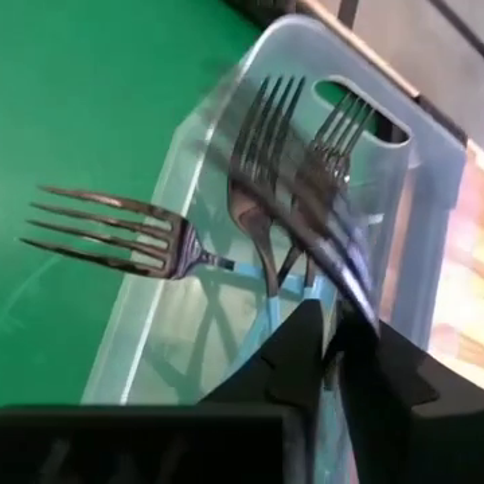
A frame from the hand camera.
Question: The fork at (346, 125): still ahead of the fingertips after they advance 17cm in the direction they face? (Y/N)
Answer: N

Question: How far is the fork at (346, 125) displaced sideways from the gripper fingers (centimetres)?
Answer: Around 1.5cm to the right.

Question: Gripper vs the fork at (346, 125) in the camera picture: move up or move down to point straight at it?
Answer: It has to go up to point at the fork at (346, 125).

